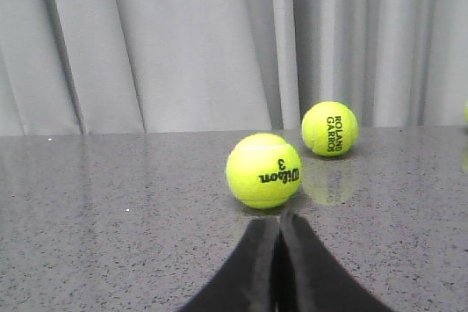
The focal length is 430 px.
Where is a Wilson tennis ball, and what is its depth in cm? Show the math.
Pixel: (263, 165)
Endpoints: (236, 198), (289, 145)
Apparent span = √((289 − 236)² + (198 − 145)²) = 75 px
Physical span ≈ 6.6 cm
Depth = focal length × physical span ÷ apparent span = 430 × 6.6 ÷ 75 = 37.8 cm
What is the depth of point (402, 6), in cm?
59.9
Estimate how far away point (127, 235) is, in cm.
35.8
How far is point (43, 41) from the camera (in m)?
0.622
